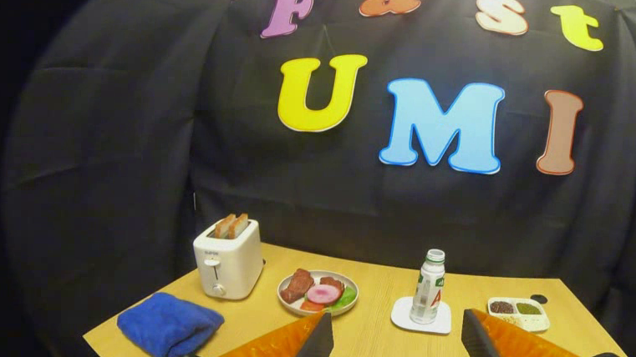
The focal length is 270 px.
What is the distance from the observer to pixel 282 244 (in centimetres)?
100.4

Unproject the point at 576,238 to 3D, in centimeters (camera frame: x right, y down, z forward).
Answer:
(78.8, 19.9, 55.0)

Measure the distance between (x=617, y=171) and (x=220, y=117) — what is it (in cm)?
149.3

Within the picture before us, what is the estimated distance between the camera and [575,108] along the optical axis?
0.543m

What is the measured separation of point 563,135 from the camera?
569mm

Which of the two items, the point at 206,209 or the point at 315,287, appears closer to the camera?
the point at 315,287

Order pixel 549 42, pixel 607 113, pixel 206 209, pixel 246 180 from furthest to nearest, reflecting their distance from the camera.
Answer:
1. pixel 206 209
2. pixel 246 180
3. pixel 549 42
4. pixel 607 113

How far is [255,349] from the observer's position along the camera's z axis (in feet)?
0.313

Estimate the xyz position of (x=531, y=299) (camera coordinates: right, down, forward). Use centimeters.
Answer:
(55.2, 37.4, 49.5)

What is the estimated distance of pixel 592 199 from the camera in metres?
0.519

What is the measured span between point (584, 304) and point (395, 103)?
1060mm

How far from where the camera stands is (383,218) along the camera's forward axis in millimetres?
829

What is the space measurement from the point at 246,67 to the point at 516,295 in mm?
1349

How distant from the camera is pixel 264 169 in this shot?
3.305 ft

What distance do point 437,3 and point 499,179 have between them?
2.478 ft

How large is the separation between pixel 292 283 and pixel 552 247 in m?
0.802

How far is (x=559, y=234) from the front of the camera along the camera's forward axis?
586 mm

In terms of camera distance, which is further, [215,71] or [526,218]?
[215,71]

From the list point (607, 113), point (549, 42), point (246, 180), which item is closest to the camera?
point (607, 113)

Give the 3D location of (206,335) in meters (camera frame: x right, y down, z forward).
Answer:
(-0.247, 0.325, 0.420)

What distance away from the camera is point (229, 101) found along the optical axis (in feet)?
3.529

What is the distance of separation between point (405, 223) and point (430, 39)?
2.297 feet

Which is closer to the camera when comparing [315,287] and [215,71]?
[315,287]
